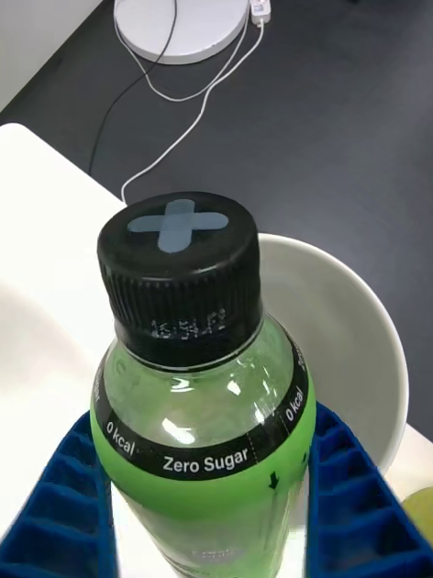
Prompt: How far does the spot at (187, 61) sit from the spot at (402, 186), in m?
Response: roughly 0.98 m

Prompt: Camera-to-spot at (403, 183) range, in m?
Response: Close to 1.28 m.

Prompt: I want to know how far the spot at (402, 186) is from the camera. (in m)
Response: Around 1.28 m.

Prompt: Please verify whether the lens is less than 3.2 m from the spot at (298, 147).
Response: yes

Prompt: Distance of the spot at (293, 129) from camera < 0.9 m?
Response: no

